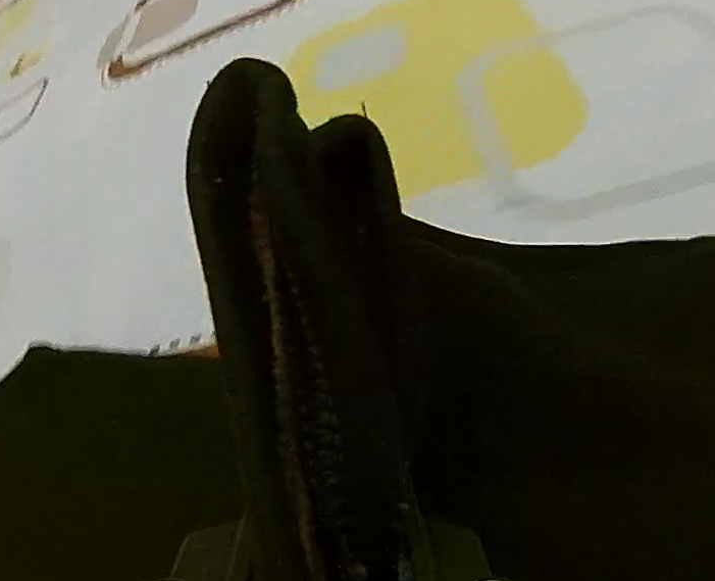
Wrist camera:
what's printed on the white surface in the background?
It has rounded, box-like shapes in yellow, grey and brown.

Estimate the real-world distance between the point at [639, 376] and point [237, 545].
About 15.1 cm

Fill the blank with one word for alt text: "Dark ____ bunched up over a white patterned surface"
Fabric

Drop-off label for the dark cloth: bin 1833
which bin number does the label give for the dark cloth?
The label says bin 1833.

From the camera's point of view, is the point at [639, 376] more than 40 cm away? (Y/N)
N

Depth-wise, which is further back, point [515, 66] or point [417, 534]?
Point [515, 66]

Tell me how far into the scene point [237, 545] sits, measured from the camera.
About 8.8 cm

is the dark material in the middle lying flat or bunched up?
It's bunched up into a raised fold.

